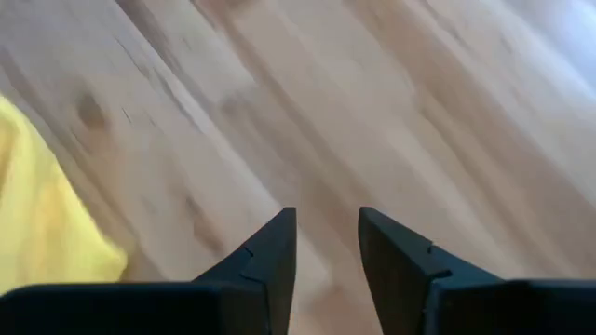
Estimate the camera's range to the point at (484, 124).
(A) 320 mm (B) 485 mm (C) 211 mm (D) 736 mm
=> C
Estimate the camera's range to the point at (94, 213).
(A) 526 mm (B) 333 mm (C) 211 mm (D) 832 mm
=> C
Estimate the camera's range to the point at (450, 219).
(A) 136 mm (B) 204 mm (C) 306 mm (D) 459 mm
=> B
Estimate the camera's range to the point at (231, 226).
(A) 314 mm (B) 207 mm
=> B
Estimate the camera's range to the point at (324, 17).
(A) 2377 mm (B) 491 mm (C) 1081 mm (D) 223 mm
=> D
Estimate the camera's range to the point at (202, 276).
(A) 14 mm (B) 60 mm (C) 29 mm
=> B
